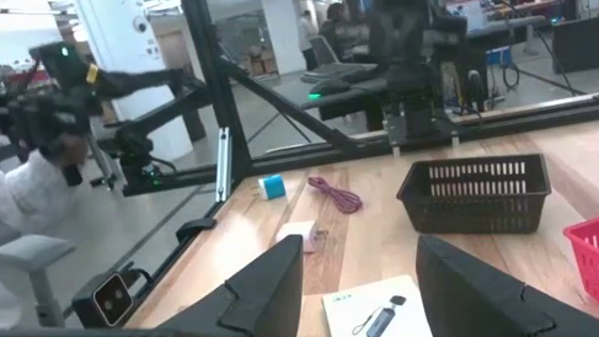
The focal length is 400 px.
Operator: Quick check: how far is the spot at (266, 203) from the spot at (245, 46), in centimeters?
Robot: 392.6 centimetres.
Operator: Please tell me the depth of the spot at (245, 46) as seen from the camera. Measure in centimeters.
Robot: 431.4 centimetres.
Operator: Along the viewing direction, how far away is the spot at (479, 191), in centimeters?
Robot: 49.7 centimetres.
